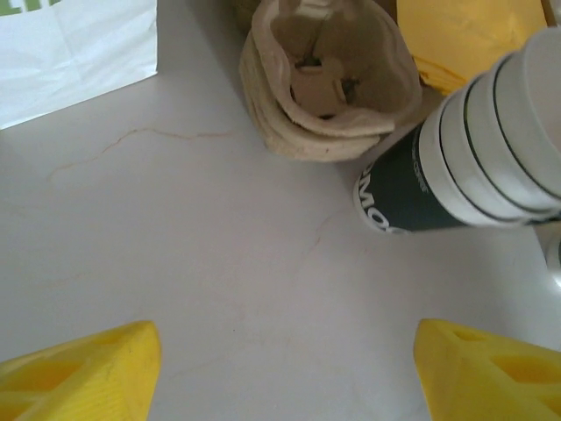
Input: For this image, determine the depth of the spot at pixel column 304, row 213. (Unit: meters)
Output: 0.275 m.
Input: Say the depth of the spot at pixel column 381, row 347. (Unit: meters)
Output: 0.271 m.
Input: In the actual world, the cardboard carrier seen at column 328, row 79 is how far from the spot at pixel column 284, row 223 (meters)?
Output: 0.114 m.
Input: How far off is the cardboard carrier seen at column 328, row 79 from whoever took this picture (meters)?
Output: 0.261 m.
